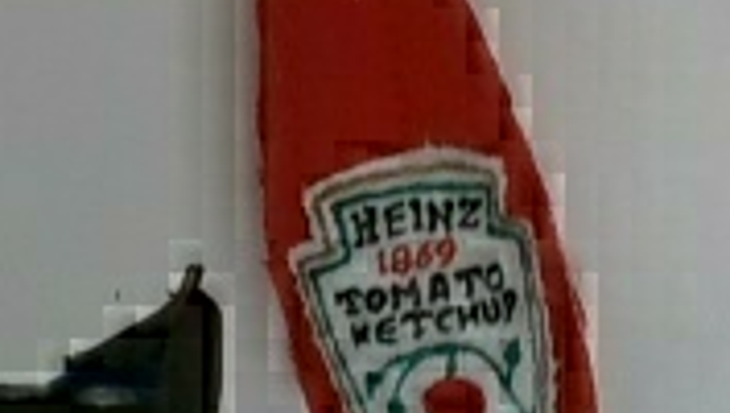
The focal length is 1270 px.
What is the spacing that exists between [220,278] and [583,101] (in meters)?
0.101

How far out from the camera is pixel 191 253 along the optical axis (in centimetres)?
32.2

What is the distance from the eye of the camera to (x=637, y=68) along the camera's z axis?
0.321m

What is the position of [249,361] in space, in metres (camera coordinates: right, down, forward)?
(-0.029, 0.039, 0.324)

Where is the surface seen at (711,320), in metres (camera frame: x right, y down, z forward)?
(0.084, 0.027, 0.322)

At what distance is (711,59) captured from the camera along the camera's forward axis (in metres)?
0.322

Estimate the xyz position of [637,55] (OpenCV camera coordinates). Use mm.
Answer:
(67, -38, 321)

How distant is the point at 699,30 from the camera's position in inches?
12.66

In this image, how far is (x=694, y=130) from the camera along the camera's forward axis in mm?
322

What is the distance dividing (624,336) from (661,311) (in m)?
0.011

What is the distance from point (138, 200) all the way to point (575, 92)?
0.113 m

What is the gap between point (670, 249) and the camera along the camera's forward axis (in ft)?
1.055

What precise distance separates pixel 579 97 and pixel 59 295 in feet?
0.458

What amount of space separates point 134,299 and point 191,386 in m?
0.198

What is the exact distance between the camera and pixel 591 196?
321 millimetres

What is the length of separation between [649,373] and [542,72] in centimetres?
7.8

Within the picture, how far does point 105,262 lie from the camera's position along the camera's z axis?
32.1 centimetres

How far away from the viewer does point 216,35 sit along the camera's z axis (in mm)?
325
